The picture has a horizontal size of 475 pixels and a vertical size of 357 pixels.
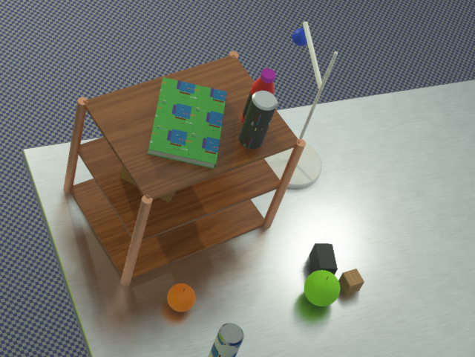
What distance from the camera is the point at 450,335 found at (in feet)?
8.153

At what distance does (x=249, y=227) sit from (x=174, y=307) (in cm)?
30.7

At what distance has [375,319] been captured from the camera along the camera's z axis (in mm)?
2466

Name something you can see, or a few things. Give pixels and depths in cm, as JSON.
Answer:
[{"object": "box", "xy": [323, 258], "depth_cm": 247.3}, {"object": "block", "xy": [351, 281], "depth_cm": 246.8}]

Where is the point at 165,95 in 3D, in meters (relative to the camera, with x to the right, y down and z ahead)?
(-0.154, -0.176, 2.298)

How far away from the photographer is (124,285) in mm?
2371

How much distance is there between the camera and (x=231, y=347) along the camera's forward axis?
2.195 metres

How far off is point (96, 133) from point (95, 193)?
962mm

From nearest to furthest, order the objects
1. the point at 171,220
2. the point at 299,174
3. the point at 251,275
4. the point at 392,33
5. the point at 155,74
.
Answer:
1. the point at 171,220
2. the point at 251,275
3. the point at 299,174
4. the point at 155,74
5. the point at 392,33

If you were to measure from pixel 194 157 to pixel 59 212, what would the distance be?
414mm

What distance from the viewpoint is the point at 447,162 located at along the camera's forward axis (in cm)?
281.8

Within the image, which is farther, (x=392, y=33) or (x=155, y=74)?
(x=392, y=33)

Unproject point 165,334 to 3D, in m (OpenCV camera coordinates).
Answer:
(-0.155, 0.334, 2.321)

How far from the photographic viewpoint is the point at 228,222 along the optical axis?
2531mm

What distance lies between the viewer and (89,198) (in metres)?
2.483

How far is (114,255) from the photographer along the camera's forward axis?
240.4 centimetres

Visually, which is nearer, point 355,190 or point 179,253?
point 179,253

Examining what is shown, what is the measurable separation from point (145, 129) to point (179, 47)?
5.052 ft
